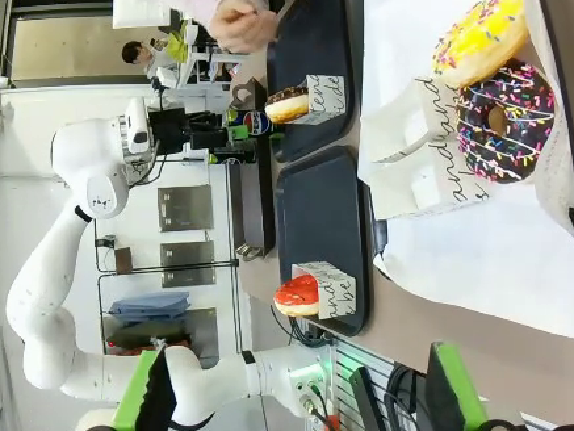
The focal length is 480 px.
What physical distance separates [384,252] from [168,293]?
3193 millimetres

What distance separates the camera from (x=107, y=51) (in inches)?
138.30

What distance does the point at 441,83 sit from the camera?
1.272 ft

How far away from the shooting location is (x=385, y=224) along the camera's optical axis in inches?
21.72

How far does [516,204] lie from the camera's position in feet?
1.093

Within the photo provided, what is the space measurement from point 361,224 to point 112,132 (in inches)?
17.63

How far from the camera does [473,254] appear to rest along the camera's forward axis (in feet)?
1.277

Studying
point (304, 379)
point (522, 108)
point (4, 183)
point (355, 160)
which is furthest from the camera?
point (4, 183)

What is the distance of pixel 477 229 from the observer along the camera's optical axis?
38.8 centimetres

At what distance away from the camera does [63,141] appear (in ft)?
2.448

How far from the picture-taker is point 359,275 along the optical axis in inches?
24.16

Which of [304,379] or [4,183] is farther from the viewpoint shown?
[4,183]

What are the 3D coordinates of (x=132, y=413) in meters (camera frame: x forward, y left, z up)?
(0.105, 0.038, -0.048)

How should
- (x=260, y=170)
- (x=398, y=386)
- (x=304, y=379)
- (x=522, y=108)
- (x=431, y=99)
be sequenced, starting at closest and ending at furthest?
(x=522, y=108)
(x=431, y=99)
(x=398, y=386)
(x=260, y=170)
(x=304, y=379)

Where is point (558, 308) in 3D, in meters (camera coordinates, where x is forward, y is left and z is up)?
(0.288, -0.188, -0.064)

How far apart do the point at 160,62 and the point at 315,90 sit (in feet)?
9.220

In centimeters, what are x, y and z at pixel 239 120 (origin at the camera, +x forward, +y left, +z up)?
(84.1, 8.5, 17.1)

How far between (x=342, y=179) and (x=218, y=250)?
3.044 meters

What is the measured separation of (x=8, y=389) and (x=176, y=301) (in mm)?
1521

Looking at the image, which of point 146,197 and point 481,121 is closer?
point 481,121

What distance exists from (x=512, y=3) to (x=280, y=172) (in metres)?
0.654

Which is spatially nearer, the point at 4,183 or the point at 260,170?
the point at 260,170

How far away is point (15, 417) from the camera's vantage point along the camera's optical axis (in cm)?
304.3
